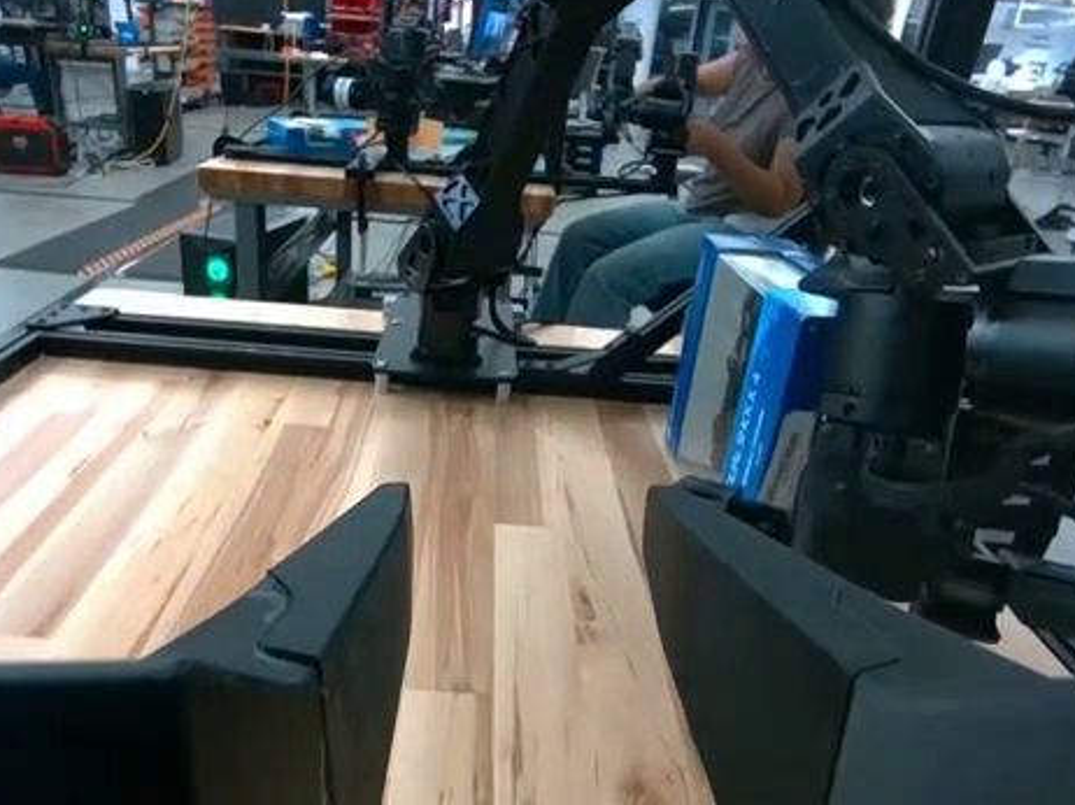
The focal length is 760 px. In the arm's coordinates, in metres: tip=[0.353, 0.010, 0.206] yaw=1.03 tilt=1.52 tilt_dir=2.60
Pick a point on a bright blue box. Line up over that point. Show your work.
Bright blue box: pixel (771, 422)
Going straight down, the gripper lands: below the picture
Gap right in the picture ~ 0.157 m
Gap up in the picture ~ 0.283 m
Picture right, in the arm's axes = (cos(yaw), sin(yaw)) = (cos(1.03), sin(1.03)) = (0.515, 0.857)
Picture up, in the arm's axes = (-sin(yaw), cos(yaw)) = (-0.857, 0.515)
Move = gap right * picture right + gap up * picture up = 0.157 * (0.515, 0.857) + 0.283 * (-0.857, 0.515) = (-0.162, 0.280) m
Target = tip + move = (0.353, 0.010) + (-0.162, 0.280) = (0.191, 0.290) m
Length of the move = sqrt((-0.162)**2 + 0.280**2) = 0.323 m
Lined up before moving (within 0.02 m)? 0.323 >= 0.02, so no
